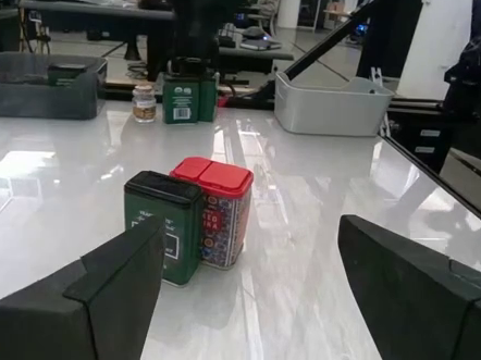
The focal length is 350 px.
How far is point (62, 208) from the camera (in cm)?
37.9
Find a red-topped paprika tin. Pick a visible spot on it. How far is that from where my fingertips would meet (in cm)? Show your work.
Where the fingertips would meet: pixel (254, 229), depth ~ 11.0 cm
Red-topped paprika tin: pixel (224, 180), depth ~ 28.9 cm
Ahead = object depth - fingertip depth = 28.9 - 11.0 = 17.9 cm
Right of the fingertips ~ -0.8 cm
Down from the fingertips ~ -0.9 cm
Straight-line distance = sqrt(ahead**2 + right**2 + down**2) = sqrt(17.9**2 + (-0.8)**2 + (-0.9)**2) = 17.9 cm
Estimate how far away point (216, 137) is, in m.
0.594
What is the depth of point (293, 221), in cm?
39.5
